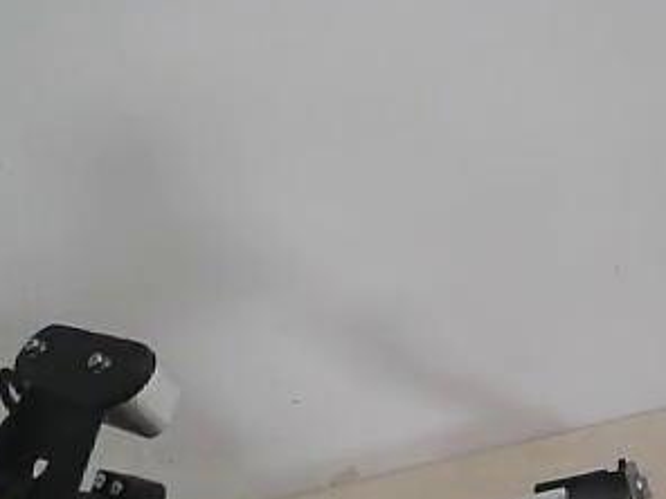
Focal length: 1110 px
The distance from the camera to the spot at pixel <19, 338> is 72.7 cm.
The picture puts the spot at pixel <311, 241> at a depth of 66.5 cm.
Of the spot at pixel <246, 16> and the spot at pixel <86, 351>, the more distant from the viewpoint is the spot at pixel <246, 16>.
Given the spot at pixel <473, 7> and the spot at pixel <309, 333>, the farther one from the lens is the spot at pixel <309, 333>.
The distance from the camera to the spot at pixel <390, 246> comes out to 65.7 cm.
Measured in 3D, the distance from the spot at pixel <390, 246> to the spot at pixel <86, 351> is 26.8 cm.
